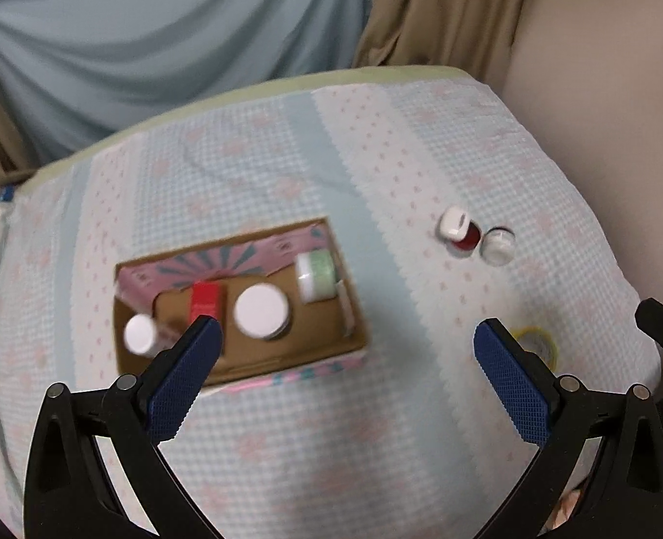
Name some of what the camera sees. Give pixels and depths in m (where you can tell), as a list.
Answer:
- small white bottle (141,334): 0.323 m
- cardboard box (335,350)
- white-lidded jar (260,311): 0.401 m
- green tub (319,275): 0.410 m
- clear jar (498,245)
- red box (206,300): 0.417 m

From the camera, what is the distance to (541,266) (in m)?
0.466

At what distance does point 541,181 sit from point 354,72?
0.577m

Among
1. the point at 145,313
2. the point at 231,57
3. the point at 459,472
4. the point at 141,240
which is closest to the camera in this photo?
the point at 459,472

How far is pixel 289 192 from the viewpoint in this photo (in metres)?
0.548

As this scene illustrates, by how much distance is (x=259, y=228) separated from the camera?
518 mm

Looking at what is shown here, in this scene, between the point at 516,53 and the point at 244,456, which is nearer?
the point at 244,456

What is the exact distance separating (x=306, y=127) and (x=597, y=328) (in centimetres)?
75.5

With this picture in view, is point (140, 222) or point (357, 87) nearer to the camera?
point (140, 222)

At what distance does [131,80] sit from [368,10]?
2.580ft

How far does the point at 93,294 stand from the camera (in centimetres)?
45.2

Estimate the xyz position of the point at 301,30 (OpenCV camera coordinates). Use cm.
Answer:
(-10.8, -74.8, 72.8)

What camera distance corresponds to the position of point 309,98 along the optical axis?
658mm

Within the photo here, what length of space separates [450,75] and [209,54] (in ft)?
2.450

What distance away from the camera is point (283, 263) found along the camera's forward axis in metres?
0.461

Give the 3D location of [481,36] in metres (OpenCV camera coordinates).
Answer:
(0.473, -0.734, 0.653)

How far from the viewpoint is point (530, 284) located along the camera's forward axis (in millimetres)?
456

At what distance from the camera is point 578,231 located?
0.488 meters
